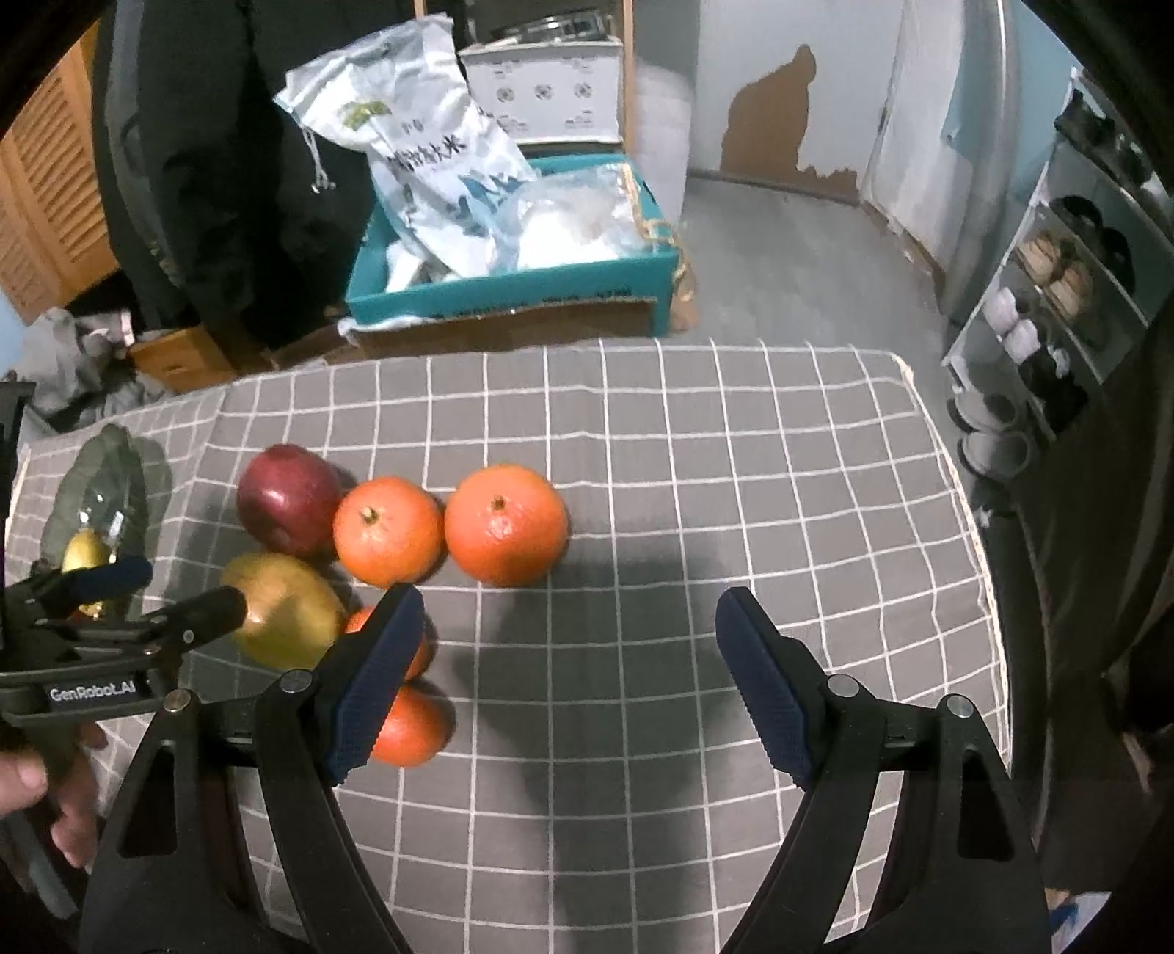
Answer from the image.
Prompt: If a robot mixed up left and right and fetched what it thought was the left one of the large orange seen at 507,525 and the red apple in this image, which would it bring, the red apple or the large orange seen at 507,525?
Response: the large orange

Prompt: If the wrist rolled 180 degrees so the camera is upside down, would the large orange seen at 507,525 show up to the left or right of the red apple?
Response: left

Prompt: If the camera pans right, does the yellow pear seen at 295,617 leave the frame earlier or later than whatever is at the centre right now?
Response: earlier

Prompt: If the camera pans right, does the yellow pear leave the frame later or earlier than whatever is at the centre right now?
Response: earlier

